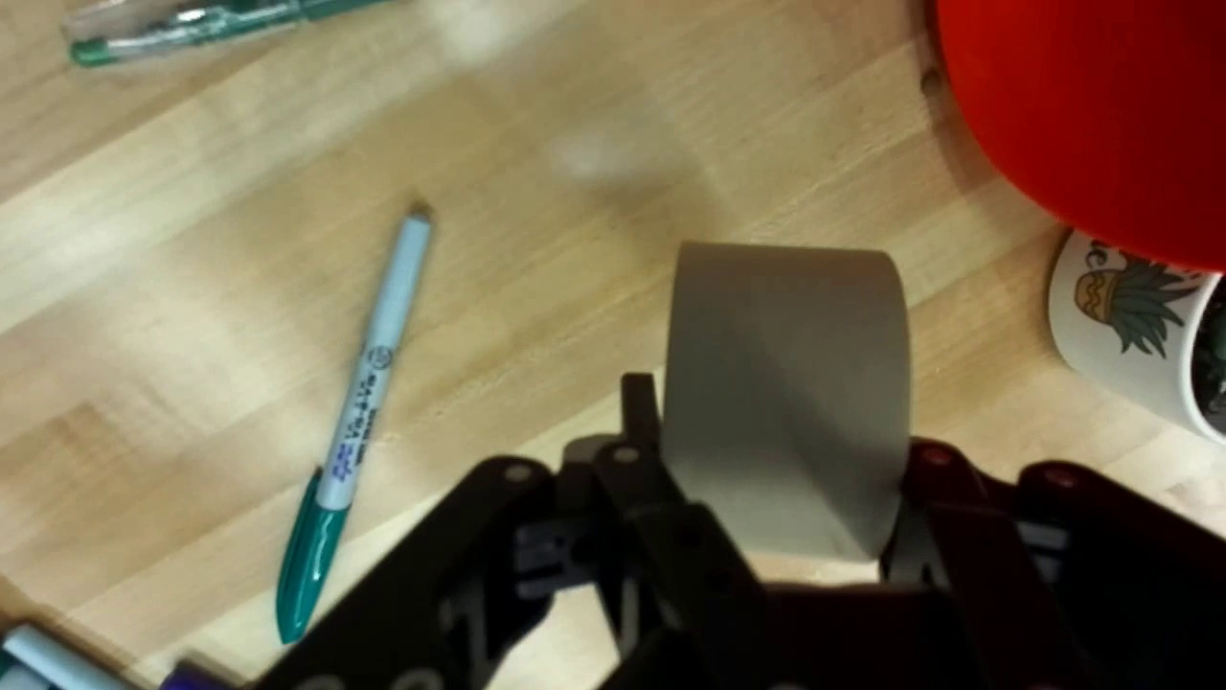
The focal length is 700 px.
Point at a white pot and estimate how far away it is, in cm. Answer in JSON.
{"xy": [1125, 300], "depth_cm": 21.3}
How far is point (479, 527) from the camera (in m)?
0.102
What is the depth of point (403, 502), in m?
0.231
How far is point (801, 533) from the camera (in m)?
0.130
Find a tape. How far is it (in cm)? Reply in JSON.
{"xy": [785, 439], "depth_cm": 12.6}
